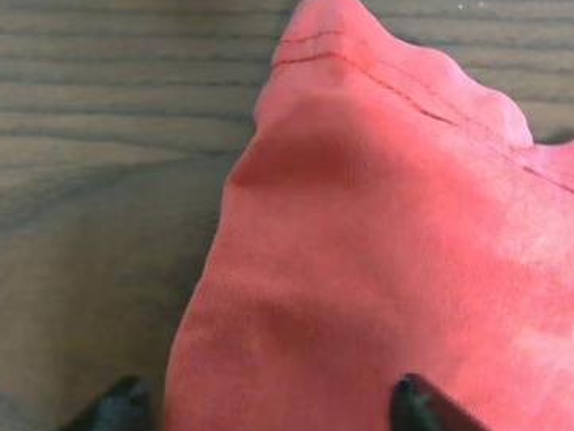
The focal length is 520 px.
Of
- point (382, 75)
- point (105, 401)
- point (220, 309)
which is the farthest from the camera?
point (382, 75)

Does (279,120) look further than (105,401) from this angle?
Yes

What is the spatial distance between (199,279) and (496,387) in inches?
2.91

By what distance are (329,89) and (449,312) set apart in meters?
0.060

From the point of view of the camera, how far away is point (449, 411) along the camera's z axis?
0.080 meters

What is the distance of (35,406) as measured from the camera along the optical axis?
0.118m

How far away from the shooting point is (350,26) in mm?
139

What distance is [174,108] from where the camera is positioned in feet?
0.455

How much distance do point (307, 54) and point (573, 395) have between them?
10.6 centimetres

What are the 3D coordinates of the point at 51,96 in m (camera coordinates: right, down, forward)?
(-0.063, -0.032, 0.136)

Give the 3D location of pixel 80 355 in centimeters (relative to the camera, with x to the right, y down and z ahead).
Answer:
(-5.0, 3.4, 12.2)

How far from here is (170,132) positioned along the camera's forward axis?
0.137 metres

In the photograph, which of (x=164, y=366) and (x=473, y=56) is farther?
(x=473, y=56)

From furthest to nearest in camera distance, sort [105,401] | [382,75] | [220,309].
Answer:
[382,75] > [220,309] > [105,401]

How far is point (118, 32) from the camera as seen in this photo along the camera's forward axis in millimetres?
142

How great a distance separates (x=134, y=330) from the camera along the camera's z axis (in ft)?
0.408

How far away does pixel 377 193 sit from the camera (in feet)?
0.400

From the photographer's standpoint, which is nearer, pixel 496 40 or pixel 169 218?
pixel 169 218

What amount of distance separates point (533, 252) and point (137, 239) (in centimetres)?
9.7

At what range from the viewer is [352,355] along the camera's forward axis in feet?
0.369

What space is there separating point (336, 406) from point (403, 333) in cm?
2.2

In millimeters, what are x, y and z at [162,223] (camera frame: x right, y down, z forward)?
(-32, 2, 131)

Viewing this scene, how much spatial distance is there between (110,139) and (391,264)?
0.079 meters
